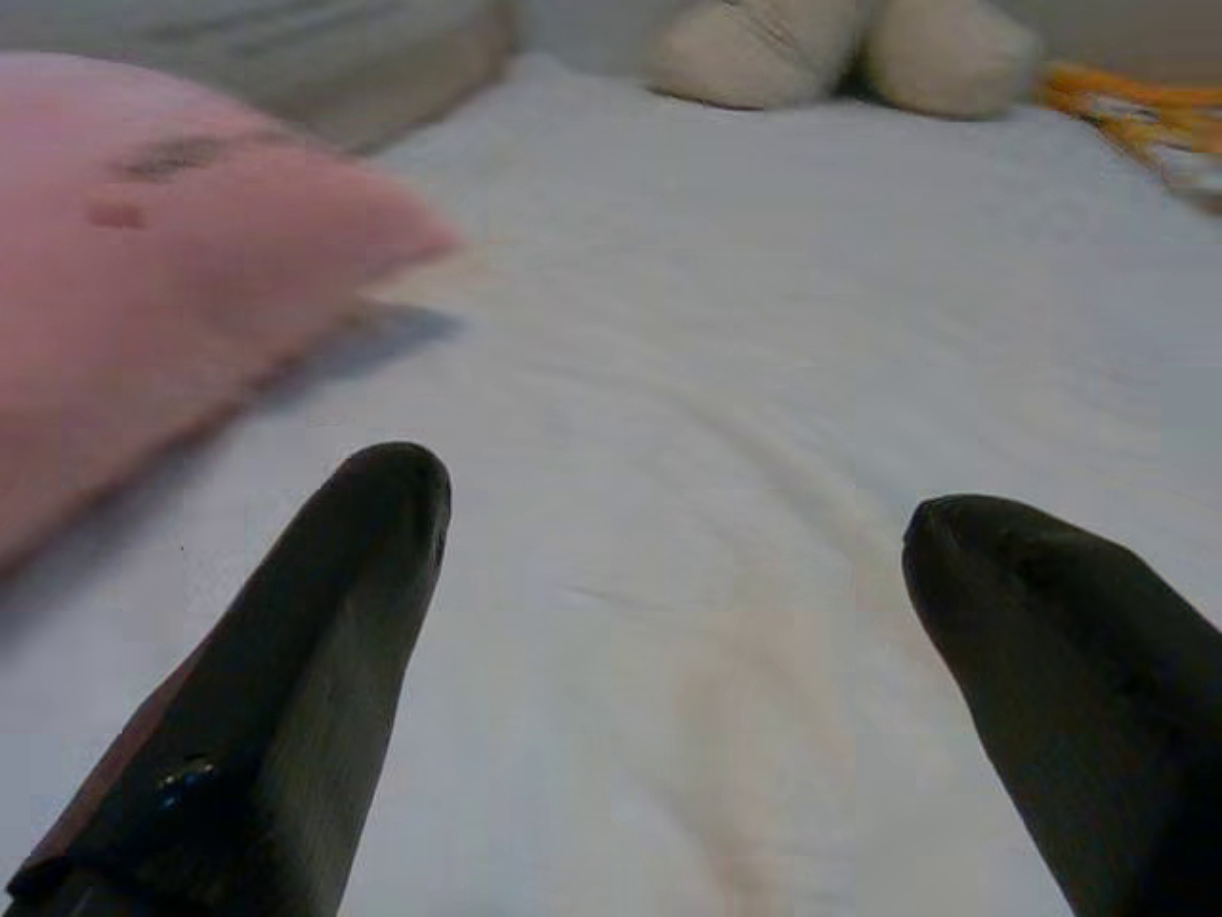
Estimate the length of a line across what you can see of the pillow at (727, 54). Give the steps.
Physical size ~ 24.9 cm
Opposite edges: (652, 54), (852, 54)
Apparent size = 852 - 652 = 200 px
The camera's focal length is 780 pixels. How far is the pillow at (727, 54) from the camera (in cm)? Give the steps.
Depth = focal length * physical size / apparent size = 780 * 24.9 / 200 = 97.1 cm
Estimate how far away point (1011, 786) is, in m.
0.08
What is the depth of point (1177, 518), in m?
0.35
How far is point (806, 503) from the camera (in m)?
0.34
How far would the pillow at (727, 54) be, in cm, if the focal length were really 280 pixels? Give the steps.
Depth = focal length * physical size / apparent size = 280 * 24.9 / 200 = 34.9 cm
